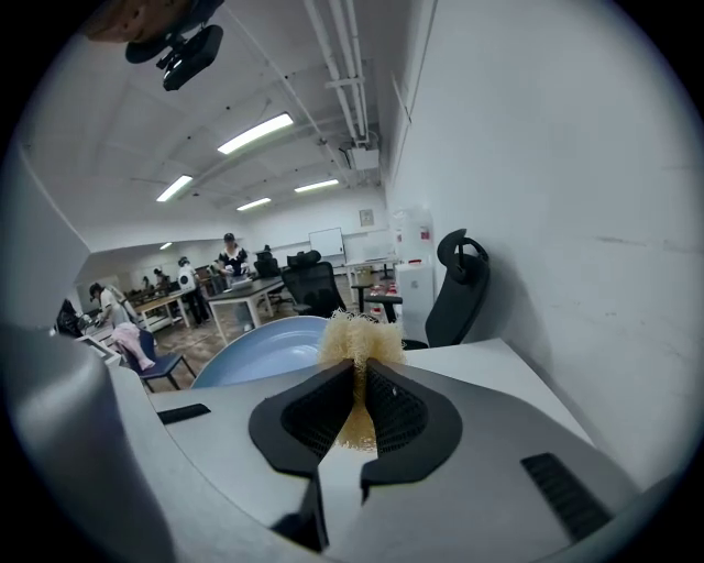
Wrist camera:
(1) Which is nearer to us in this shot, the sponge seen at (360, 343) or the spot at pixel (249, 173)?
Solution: the sponge seen at (360, 343)
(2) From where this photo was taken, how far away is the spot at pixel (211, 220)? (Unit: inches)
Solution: 165.8 inches
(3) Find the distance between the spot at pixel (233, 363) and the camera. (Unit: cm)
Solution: 21.8 centimetres
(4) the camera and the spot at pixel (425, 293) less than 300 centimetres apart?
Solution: yes
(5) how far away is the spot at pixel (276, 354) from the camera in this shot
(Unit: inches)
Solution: 9.1 inches
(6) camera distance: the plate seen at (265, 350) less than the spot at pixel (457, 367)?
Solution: yes
